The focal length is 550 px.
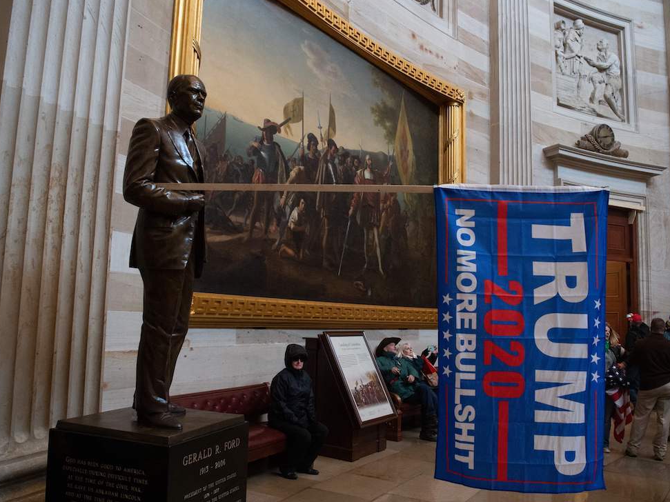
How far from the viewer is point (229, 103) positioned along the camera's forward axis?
6169 mm

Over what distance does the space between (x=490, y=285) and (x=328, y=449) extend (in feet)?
14.2

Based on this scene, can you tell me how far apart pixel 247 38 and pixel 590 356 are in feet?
17.7

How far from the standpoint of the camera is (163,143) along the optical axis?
10.5 feet

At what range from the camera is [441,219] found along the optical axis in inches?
108

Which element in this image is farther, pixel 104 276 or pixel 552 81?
pixel 552 81

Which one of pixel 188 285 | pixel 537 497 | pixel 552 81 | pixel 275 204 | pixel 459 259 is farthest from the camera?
pixel 552 81

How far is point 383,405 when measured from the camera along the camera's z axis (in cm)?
674

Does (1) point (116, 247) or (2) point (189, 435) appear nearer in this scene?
(2) point (189, 435)

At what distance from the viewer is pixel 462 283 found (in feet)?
8.81

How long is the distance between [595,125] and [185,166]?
12.0 m

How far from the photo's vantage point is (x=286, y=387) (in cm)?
572

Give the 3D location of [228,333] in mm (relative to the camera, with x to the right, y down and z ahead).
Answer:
(-1176, 916, 6091)

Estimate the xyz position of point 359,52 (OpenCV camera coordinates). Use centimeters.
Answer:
(36, -295, 821)

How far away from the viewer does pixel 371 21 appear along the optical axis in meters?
8.64

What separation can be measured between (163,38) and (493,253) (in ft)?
13.2

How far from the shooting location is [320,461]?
610cm

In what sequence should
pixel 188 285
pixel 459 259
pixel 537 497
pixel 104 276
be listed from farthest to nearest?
pixel 537 497 → pixel 104 276 → pixel 188 285 → pixel 459 259

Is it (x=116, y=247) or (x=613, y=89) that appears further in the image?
(x=613, y=89)

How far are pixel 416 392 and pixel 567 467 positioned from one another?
5.29m

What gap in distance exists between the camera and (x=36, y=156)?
3805 millimetres

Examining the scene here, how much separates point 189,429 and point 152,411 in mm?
264

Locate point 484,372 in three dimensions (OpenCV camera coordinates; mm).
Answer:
(725, 587, 2626)
